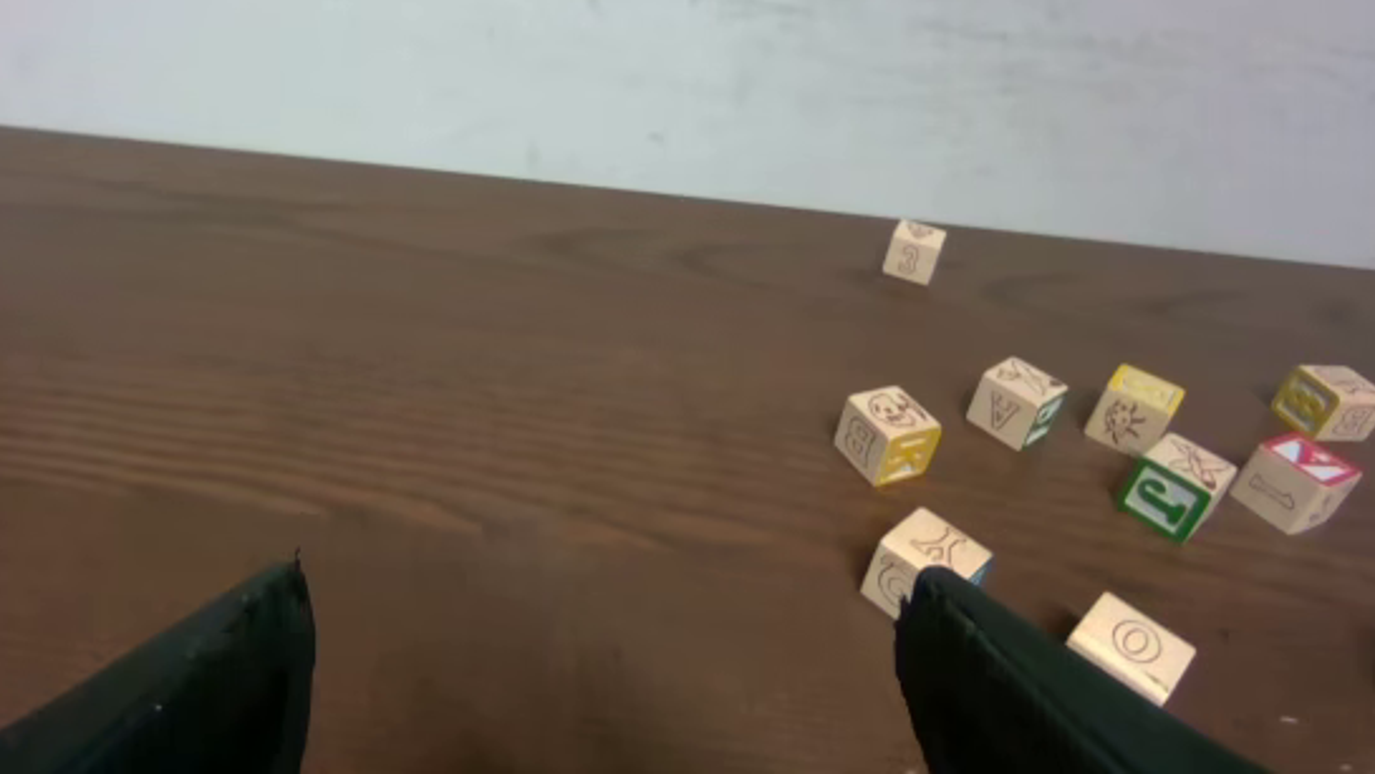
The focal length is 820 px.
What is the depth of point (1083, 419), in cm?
42.1
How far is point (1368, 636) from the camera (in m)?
0.317
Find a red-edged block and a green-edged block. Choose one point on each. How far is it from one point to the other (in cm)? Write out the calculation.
Red-edged block: at (1295, 482), depth ~ 35.6 cm
Green-edged block: at (1161, 497), depth ~ 35.0 cm
Gap in the image plane ~ 6.4 cm
Depth gap = 35.6 - 35.0 = 0.6 cm
Total distance = sqrt(gap in the image plane**2 + depth gap**2) = sqrt(6.4**2 + 0.6**2) = 6.4 cm
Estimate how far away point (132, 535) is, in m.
0.299
